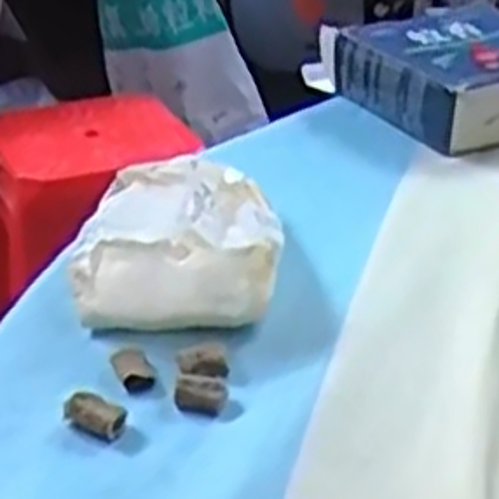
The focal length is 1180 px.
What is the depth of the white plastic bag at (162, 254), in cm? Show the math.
Edges: (72, 244), (283, 244)
Actual span ≈ 11.7 cm
Span in the image = 283 - 72 = 211 px
Distance from the camera = focal length * actual span / span in the image = 1180 * 11.7 / 211 = 65.4 cm
